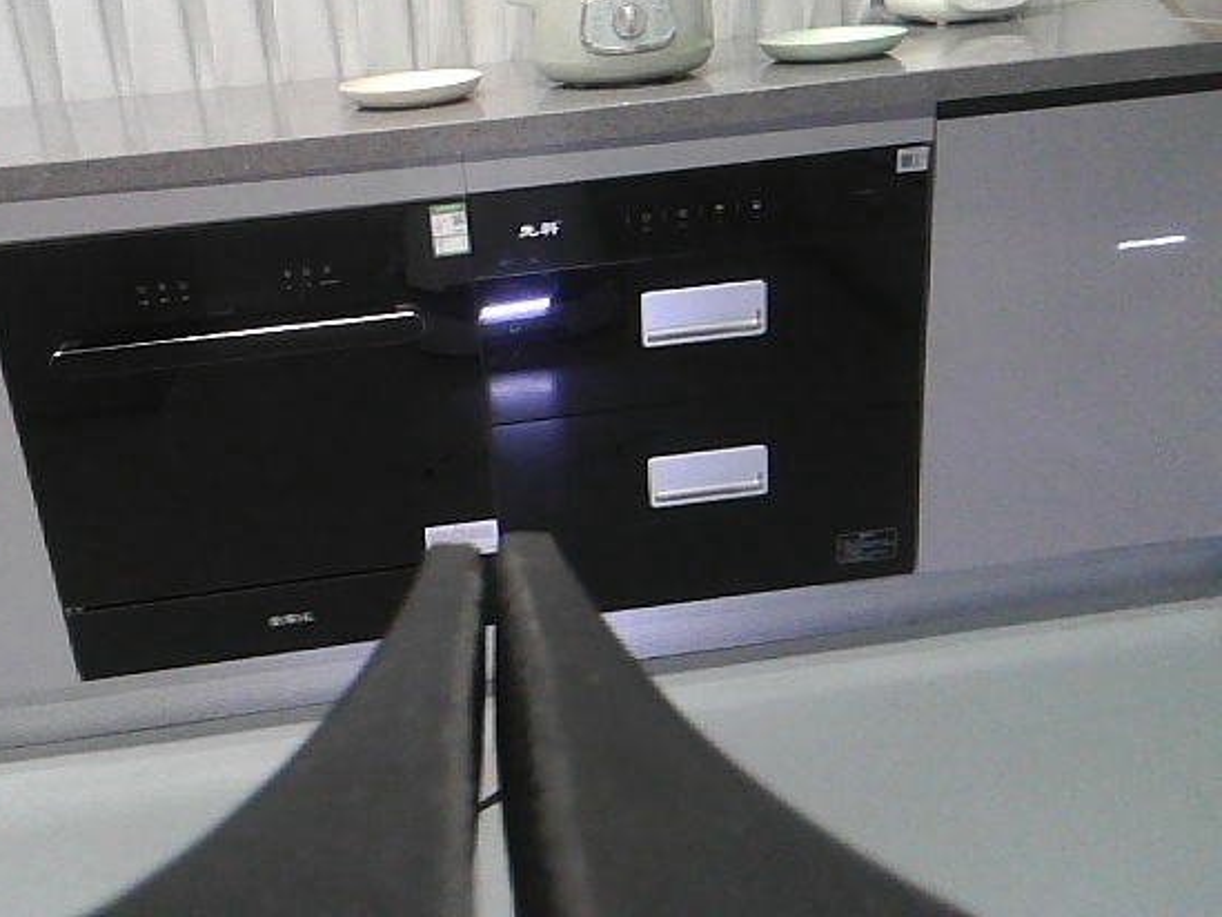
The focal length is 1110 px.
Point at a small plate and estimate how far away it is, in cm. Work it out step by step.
Position in the image: (437, 83)
Edge pixels: (346, 94), (477, 83)
Apparent size = √((477 - 346)² + (94 - 83)²) = 131 px
True size ≈ 17.0 cm
Distance = focal length × true size / apparent size = 1110 × 17.0 / 131 = 144.0 cm
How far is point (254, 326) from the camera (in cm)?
137.2
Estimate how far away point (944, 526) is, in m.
1.575
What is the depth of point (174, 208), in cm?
131.1
